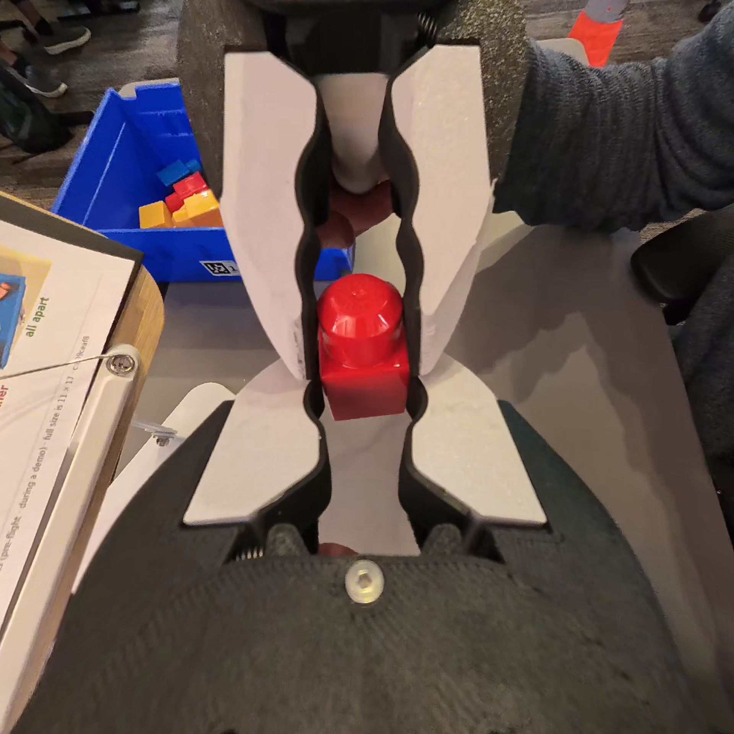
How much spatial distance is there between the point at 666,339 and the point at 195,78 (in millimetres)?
422

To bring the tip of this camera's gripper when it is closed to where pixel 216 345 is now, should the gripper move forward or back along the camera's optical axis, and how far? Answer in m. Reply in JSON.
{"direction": "forward", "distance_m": 0.217}

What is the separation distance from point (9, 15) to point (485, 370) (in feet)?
12.948

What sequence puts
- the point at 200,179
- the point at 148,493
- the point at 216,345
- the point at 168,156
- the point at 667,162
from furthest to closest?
the point at 168,156
the point at 200,179
the point at 216,345
the point at 667,162
the point at 148,493

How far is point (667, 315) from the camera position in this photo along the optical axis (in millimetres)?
338

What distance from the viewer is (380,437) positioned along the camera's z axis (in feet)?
1.013

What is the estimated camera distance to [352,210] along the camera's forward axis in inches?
5.45

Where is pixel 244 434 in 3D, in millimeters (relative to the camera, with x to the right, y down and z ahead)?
(-32, 18, 80)

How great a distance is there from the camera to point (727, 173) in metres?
0.245

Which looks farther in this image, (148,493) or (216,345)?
(216,345)

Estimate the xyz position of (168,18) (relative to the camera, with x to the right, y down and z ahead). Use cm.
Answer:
(-126.3, -220.9, 195.4)

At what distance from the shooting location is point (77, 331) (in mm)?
159

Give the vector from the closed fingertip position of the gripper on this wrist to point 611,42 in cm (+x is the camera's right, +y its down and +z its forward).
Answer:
(77.6, -102.2, 83.7)

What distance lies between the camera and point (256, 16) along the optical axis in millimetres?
85

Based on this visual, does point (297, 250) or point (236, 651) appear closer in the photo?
point (236, 651)

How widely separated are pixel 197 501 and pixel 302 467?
22 millimetres

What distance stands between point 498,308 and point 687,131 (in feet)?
0.608

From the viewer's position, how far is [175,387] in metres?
0.348

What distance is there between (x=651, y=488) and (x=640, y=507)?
20 mm

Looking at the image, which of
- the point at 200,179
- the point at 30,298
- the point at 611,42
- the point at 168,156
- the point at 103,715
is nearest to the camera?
the point at 103,715

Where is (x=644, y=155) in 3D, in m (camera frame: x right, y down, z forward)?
(0.232, -0.177, 0.257)

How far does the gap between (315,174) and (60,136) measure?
2.482 metres

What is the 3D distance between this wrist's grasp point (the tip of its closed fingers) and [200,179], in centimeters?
40.5

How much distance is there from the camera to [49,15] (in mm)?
2076

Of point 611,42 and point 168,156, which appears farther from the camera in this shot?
point 611,42

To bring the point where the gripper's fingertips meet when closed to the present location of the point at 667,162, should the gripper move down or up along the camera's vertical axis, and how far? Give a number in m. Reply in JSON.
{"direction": "up", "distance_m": 0.159}

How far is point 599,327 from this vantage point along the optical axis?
32.3cm
